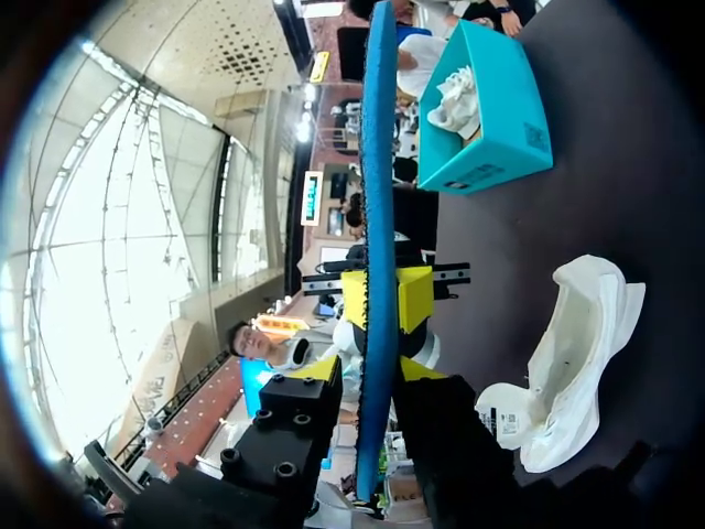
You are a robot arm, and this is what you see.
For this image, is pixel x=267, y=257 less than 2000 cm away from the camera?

yes

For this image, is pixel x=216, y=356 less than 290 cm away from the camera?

no

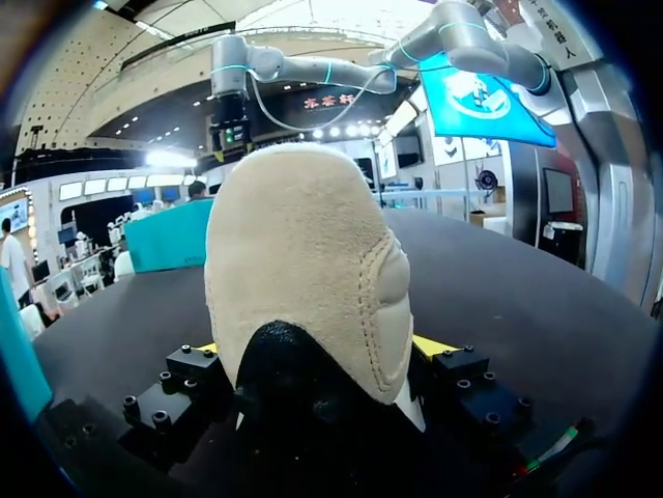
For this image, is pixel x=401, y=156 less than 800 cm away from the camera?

yes

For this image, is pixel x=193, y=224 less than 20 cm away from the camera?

no

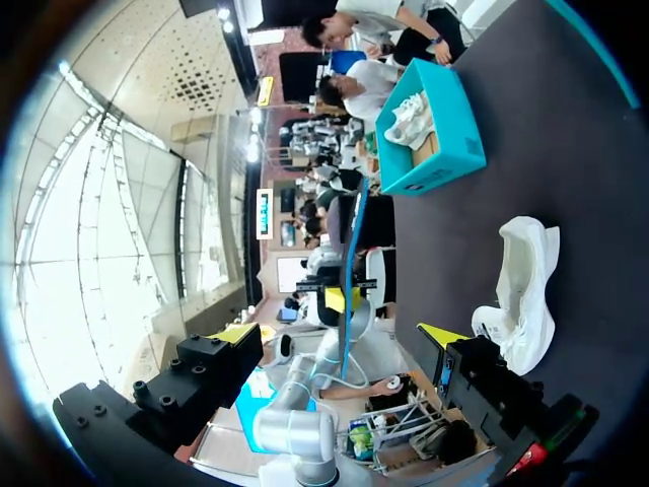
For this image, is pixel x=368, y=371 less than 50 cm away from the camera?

no

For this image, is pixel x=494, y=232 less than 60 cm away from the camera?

yes

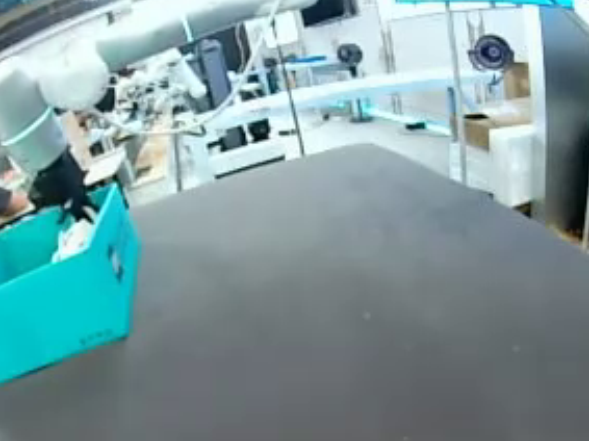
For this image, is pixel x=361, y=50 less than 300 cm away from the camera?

no

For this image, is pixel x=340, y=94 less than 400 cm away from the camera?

yes

